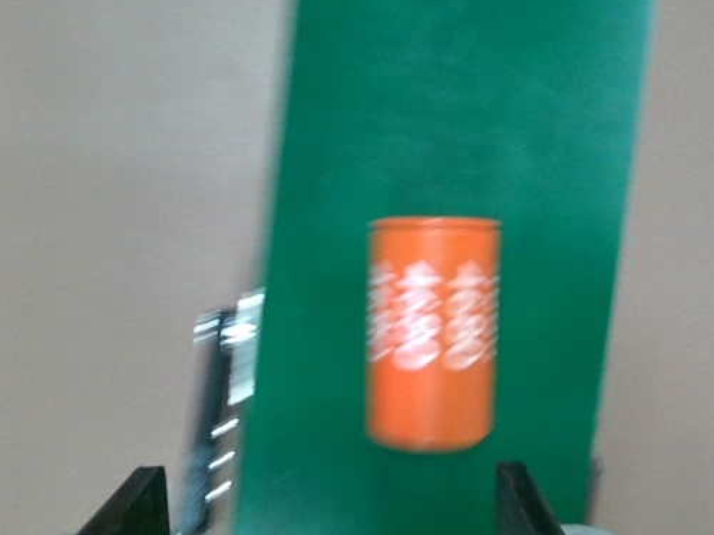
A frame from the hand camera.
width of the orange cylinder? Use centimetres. 5.2 cm
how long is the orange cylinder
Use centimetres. It's about 9.3 cm long.
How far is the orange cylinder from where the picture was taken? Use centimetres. It's 21.6 cm away.
